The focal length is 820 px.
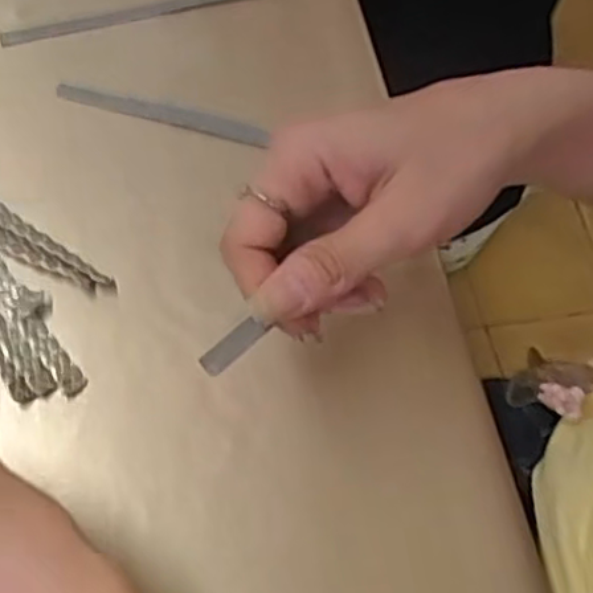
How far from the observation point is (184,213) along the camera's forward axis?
402 millimetres

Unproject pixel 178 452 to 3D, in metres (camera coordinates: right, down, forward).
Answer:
(-0.053, 0.067, 0.358)

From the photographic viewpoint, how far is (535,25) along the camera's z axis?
903 mm

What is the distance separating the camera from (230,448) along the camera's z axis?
360mm

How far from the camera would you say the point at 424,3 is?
2.828 ft

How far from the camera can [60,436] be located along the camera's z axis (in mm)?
354

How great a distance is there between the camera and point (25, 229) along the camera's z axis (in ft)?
1.256

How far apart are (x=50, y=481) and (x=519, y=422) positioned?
0.826 feet

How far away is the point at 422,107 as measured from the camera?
12.03 inches

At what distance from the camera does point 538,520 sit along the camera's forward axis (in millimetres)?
434

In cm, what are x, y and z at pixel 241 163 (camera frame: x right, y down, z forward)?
(-3.0, -6.8, 41.6)

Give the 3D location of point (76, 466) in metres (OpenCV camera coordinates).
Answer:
(-0.097, 0.074, 0.351)

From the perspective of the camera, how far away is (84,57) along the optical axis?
436 mm
